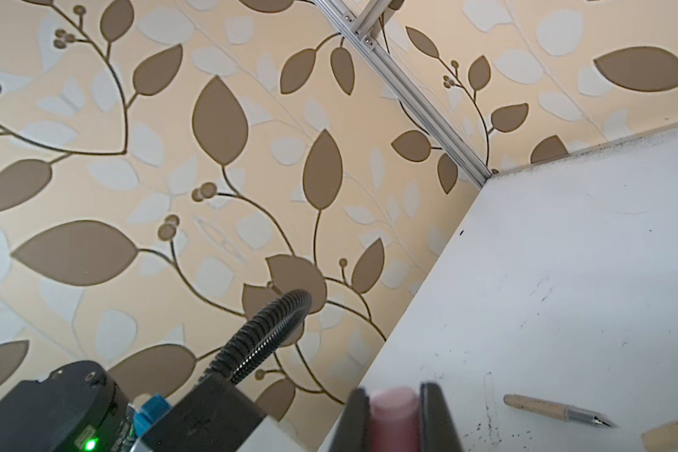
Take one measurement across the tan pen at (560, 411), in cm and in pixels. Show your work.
Actual size ≈ 11.0 cm
Endpoints: (503, 400), (609, 421)
Size in the image = √((609 − 503)² + (421 − 400)²) = 108 px
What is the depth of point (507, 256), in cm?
64.4
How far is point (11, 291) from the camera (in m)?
0.590
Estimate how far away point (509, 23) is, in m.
0.647
